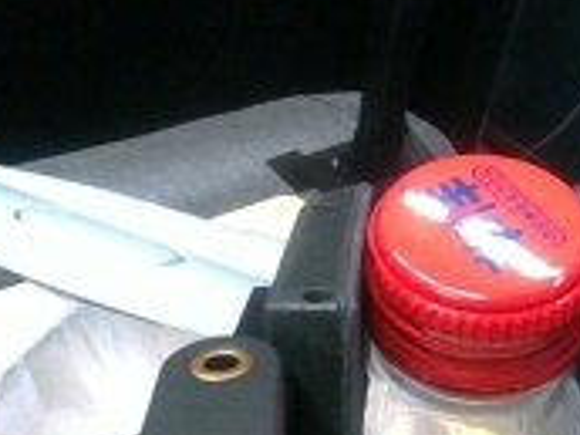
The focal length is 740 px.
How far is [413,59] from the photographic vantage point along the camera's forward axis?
167.5 cm

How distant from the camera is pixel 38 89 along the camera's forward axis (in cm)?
150.6

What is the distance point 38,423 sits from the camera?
0.351 metres

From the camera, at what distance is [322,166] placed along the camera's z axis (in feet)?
6.185

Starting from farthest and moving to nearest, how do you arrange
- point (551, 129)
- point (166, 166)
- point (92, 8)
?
point (166, 166), point (551, 129), point (92, 8)

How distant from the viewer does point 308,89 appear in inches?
71.79

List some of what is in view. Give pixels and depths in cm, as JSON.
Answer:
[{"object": "lid", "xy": [69, 244], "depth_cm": 17.8}]

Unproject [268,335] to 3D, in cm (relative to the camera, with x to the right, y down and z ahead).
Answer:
(-0.2, 1.2, 7.5)

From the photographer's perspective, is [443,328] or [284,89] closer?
[443,328]

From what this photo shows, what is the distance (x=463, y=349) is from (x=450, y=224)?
0.053ft

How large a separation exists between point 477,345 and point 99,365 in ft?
1.082

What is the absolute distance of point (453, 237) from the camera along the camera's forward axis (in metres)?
0.086

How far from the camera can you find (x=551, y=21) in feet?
4.908

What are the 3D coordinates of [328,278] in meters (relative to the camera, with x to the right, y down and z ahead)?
(0.004, 0.006, 0.079)

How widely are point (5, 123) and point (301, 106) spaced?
2.695 ft

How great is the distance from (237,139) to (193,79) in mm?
303

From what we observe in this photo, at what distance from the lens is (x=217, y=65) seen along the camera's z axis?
1657mm

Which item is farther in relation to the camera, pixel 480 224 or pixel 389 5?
pixel 389 5
